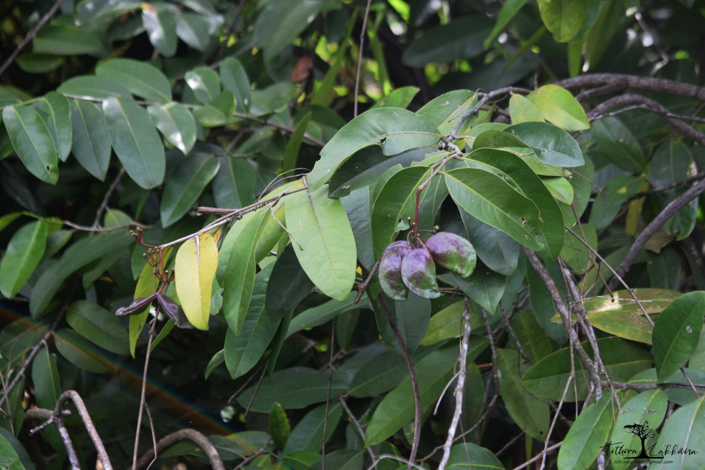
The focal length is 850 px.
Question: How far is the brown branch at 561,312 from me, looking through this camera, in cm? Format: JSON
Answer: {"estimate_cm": 78.1}

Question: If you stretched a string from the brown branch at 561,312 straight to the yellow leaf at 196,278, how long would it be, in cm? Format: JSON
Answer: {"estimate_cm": 33.5}

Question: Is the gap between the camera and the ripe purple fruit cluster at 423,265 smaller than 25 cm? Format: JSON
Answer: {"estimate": false}

